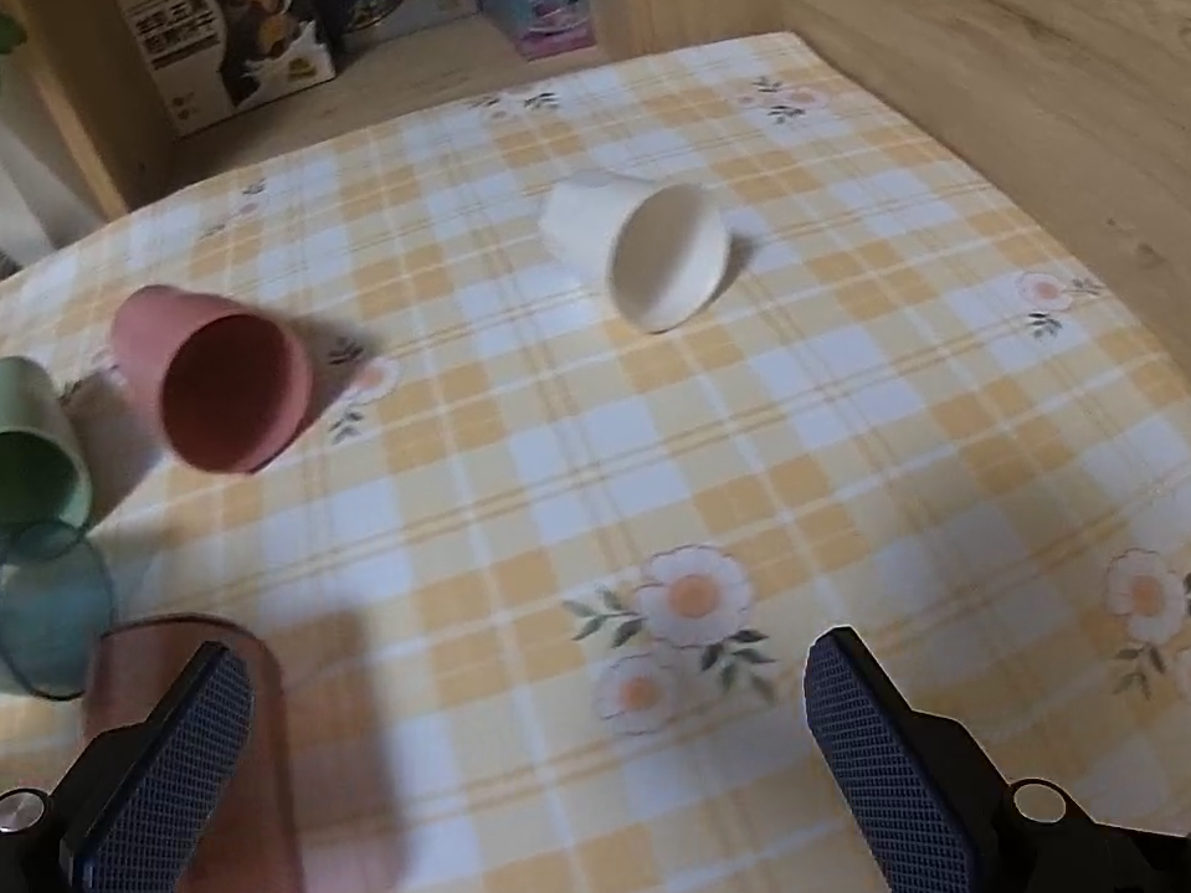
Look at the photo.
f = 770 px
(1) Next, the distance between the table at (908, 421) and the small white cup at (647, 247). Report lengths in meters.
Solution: Around 0.130 meters.
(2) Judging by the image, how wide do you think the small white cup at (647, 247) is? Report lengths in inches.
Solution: Looks like 3.2 inches.
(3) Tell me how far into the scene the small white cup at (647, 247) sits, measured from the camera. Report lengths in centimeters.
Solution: I'd estimate 31.7 centimeters.
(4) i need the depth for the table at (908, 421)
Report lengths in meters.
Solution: 0.273 meters.
